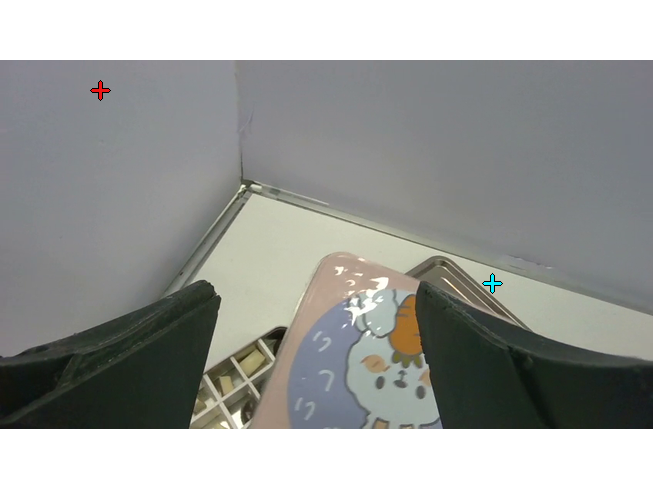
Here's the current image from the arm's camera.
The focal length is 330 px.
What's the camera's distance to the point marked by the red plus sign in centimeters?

35.4

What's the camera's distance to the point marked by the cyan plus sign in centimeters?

68.1

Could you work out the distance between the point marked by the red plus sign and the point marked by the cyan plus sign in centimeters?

71.3

